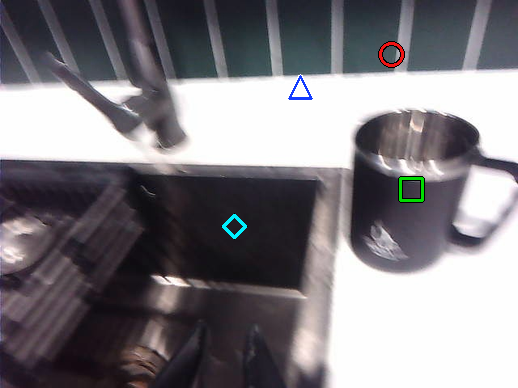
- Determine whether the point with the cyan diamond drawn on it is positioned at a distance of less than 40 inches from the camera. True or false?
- true
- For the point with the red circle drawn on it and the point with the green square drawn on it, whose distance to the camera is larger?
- the point with the red circle drawn on it
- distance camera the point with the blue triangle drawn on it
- about 19.1 inches
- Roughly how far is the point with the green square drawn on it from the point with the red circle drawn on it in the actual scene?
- about 10.8 inches
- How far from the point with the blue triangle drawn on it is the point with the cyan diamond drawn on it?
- about 8.0 inches
